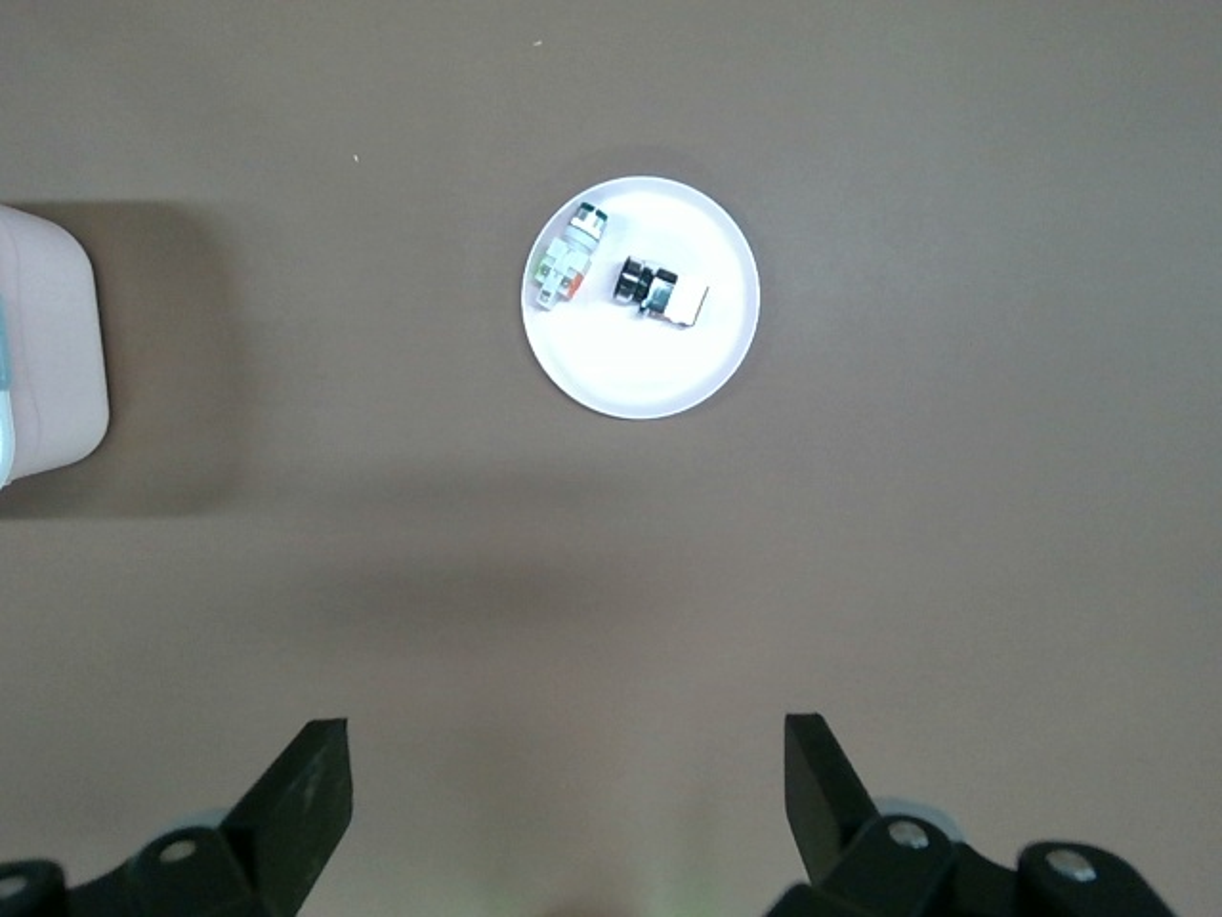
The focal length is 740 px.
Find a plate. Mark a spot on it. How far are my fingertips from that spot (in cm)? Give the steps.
Where the fingertips would meet: at (566, 730), depth ≈ 16.4 cm
Plate: at (631, 363), depth ≈ 59.5 cm
Forward = object depth − fingertip depth = 59.5 − 16.4 = 43.1 cm
Right of the fingertips ≈ 2.3 cm
Down from the fingertips ≈ -13.8 cm
Straight-line distance = √(forward² + right² + down²) = √(43.1² + 2.3² + (-13.8)²) = 45.3 cm
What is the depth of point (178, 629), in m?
0.639
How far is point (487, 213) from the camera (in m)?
0.584
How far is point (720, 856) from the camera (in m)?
0.655
